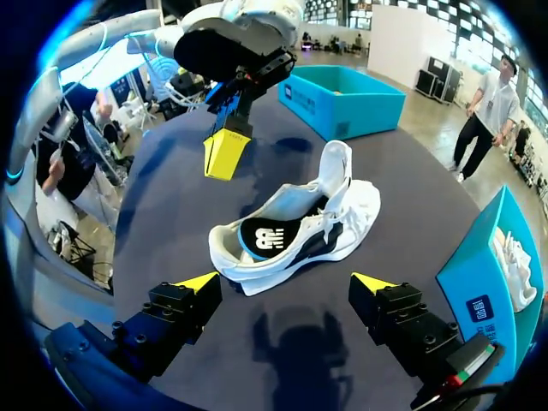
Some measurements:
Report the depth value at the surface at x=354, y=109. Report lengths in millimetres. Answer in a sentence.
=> The surface at x=354, y=109 lies at roughly 381mm from the camera.
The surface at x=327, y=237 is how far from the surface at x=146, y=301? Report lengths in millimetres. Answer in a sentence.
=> A straight line from the surface at x=146, y=301 to the surface at x=327, y=237 would be 353mm long.
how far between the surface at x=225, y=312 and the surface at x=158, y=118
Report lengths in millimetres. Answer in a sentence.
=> The real-world distance between the surface at x=225, y=312 and the surface at x=158, y=118 is approximately 4297mm.
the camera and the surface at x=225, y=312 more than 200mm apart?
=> yes
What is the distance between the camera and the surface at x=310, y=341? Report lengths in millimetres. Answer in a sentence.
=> Measured from the camera, the surface at x=310, y=341 is 209mm away.
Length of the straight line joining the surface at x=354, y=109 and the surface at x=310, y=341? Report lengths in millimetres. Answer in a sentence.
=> The segment joining the surface at x=354, y=109 and the surface at x=310, y=341 has a length of 498mm.
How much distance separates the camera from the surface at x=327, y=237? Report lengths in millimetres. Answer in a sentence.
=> From where the picture was taken, the surface at x=327, y=237 is about 235mm away.
